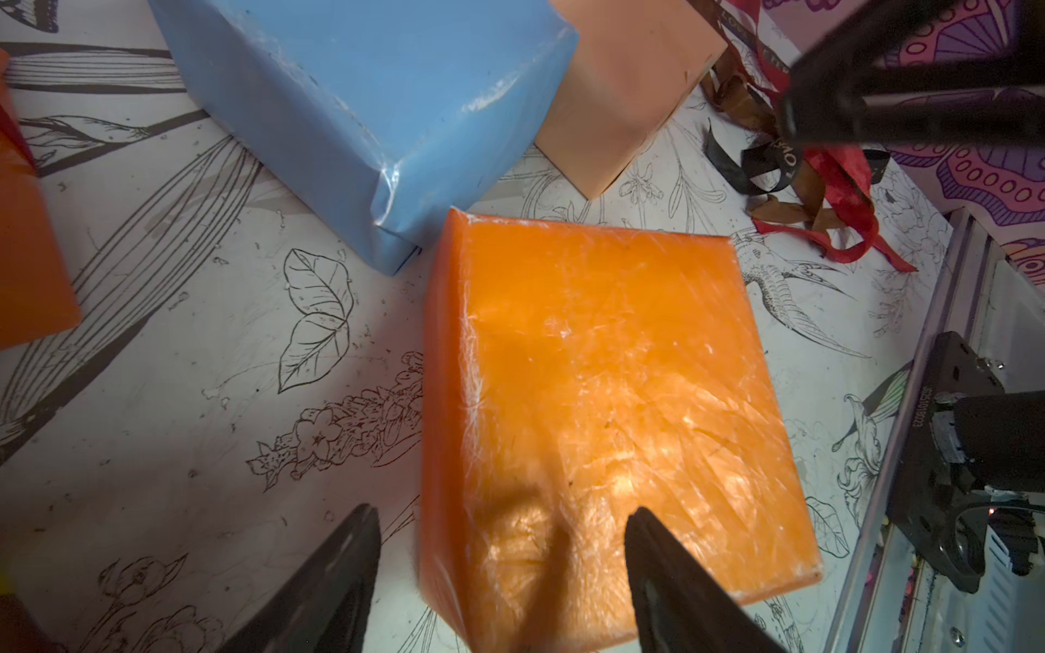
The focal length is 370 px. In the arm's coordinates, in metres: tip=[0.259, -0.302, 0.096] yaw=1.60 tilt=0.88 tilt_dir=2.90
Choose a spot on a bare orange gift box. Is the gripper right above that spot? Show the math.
Bare orange gift box: pixel (600, 400)
Going straight down, the gripper lands at: (494, 523)
Gap right in the image ~ 0.036 m
Gap up in the image ~ 0.034 m
Image right, in the arm's axes = (cos(yaw), sin(yaw)) = (cos(1.60), sin(1.60)) = (-0.029, 1.000)
Image up, in the arm's axes = (-sin(yaw), cos(yaw)) = (-1.000, -0.029)
Move = gap right * image right + gap up * image up = 0.036 * (-0.029, 1.000) + 0.034 * (-1.000, -0.029) = (-0.035, 0.035) m
New position = tip + move = (0.259, -0.302) + (-0.035, 0.035) = (0.224, -0.267) m
Length of the move = sqrt((-0.035)**2 + 0.035**2) = 0.049 m
Lined up (within 0.02 m)? 0.049 >= 0.02, so no
